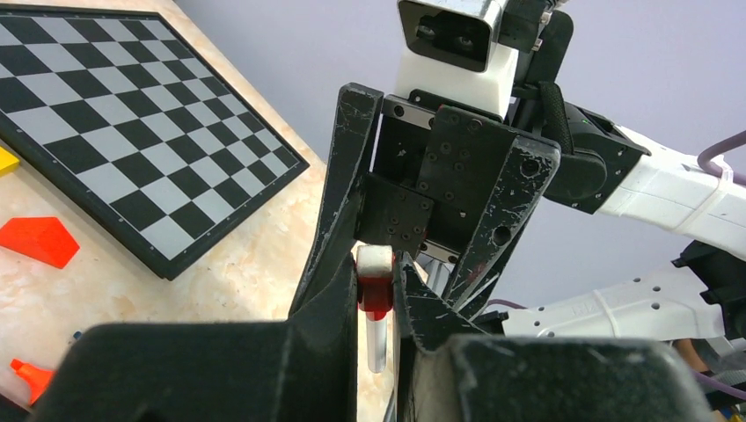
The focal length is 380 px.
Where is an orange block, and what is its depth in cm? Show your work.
Position in the image: (34, 236)
Edges: (32, 258), (47, 217)
Apparent size = √((47 − 32)² + (258 − 217)²) = 44 px
True size ≈ 3.2 cm
Distance = focal length × true size ÷ apparent size = 380 × 3.2 ÷ 44 = 27.6 cm
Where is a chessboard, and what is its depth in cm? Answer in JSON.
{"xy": [127, 122], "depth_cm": 40.1}
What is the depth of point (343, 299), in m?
0.096
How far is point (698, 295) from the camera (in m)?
0.353
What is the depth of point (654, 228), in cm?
64.7
